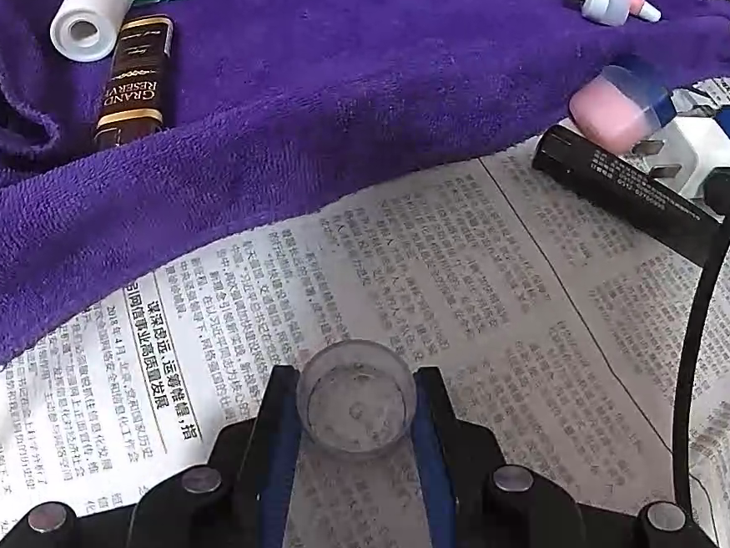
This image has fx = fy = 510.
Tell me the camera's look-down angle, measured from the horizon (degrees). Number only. 59
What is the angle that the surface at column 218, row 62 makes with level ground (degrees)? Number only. 4
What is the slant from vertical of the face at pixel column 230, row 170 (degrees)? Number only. 14
